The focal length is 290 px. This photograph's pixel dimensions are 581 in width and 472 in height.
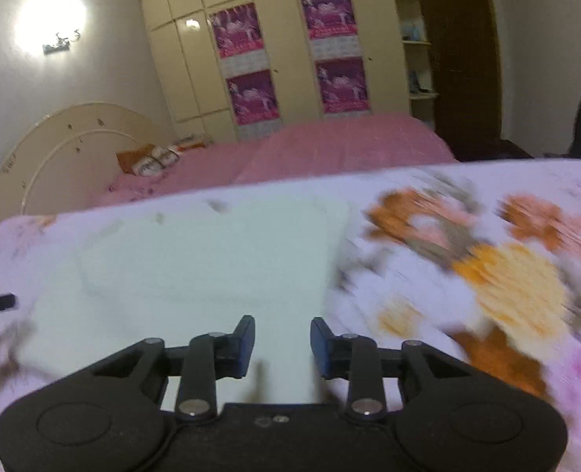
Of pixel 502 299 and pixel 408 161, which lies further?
pixel 408 161

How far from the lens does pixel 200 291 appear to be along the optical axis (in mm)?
281

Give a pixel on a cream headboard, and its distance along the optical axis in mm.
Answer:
(65, 144), 1268 mm

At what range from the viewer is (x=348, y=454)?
0.043 m

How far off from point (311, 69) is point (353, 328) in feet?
7.789

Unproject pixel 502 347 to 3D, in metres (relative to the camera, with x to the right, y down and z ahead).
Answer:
(0.151, 0.075, 0.157)

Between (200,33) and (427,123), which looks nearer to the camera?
(200,33)

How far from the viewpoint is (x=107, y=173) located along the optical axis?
163.2 cm

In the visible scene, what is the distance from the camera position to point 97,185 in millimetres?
1538

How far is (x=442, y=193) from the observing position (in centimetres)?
33.6

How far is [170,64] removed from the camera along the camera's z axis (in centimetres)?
216.8

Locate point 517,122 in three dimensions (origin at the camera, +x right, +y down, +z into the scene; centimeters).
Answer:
(240.1, -126.2, 227.7)

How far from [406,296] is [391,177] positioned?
0.222 m

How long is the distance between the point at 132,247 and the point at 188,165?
1535mm

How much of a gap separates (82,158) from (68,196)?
264mm

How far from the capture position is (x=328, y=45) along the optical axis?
6.474 ft

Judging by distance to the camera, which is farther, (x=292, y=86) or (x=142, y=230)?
(x=292, y=86)

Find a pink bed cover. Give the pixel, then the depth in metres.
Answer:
(328, 148), 1.356 metres

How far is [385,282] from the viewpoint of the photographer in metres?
0.239
